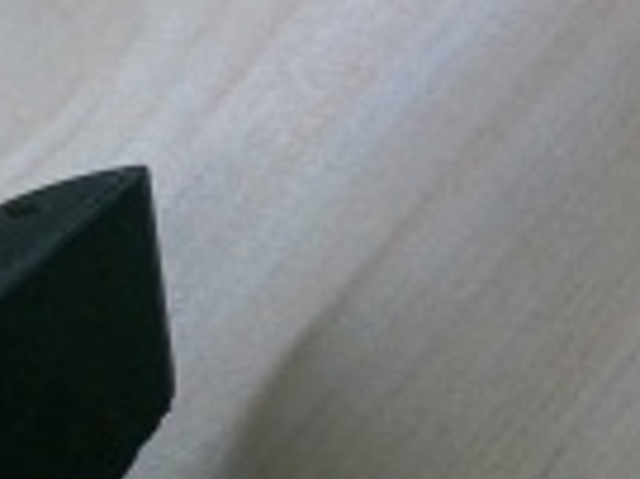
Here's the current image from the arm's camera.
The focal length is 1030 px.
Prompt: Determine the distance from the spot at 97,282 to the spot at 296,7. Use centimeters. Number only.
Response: 5.7

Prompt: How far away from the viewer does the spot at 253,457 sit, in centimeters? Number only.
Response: 11.4

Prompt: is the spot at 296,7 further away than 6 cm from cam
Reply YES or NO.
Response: YES

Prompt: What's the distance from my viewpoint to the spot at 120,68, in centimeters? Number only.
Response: 13.0

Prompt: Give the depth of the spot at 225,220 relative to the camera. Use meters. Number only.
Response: 0.122

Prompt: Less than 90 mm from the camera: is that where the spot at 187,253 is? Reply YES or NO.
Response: NO

